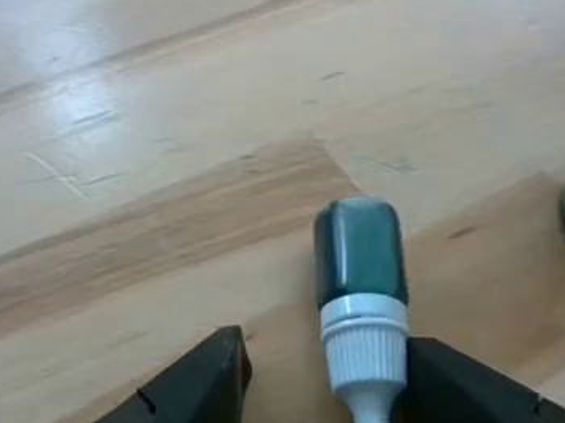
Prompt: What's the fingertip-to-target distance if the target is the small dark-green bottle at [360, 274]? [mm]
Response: 21 mm

